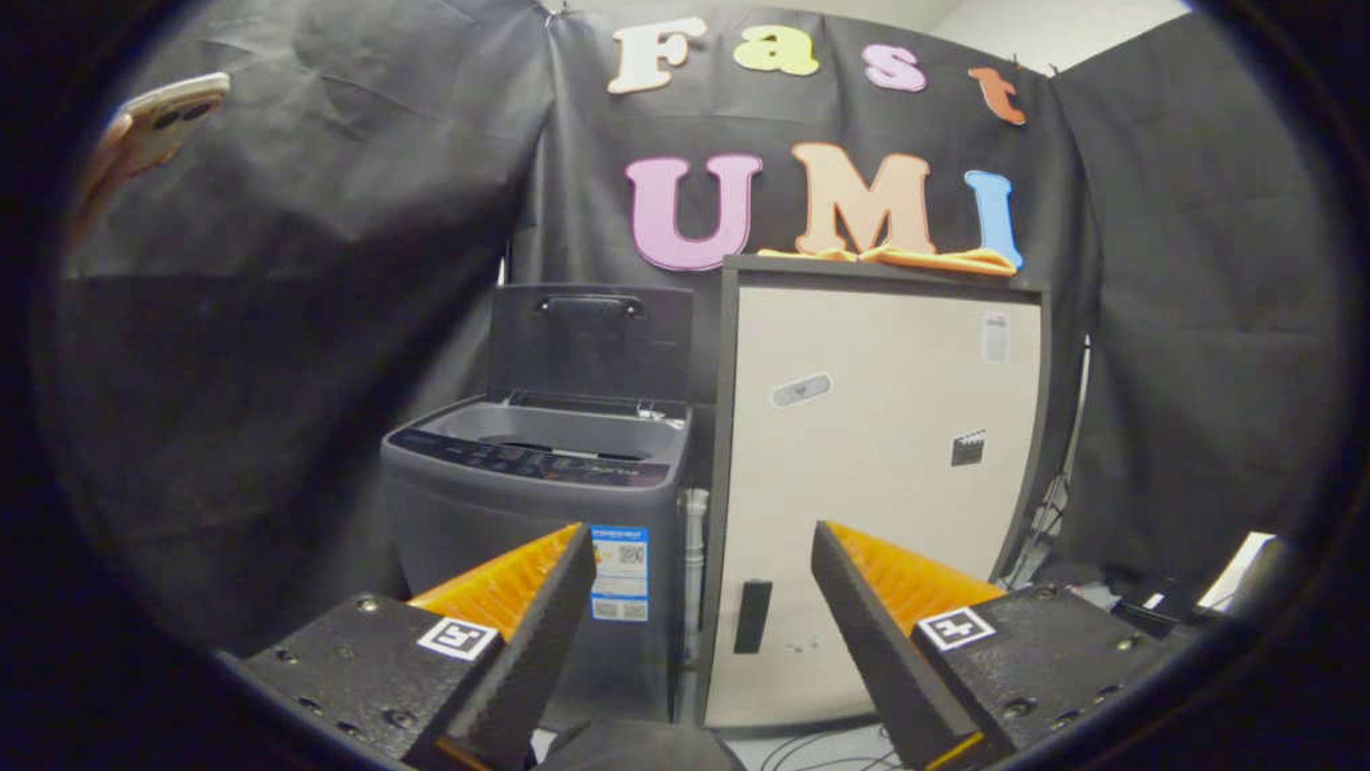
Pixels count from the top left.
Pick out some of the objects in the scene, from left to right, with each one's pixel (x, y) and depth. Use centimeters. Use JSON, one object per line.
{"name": "purple letter U", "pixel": [657, 238], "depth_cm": 92.2}
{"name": "white cabinet", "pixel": [898, 406], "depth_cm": 38.7}
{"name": "orange cloth", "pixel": [988, 262], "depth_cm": 38.8}
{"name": "blue letter I", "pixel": [991, 191], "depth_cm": 86.3}

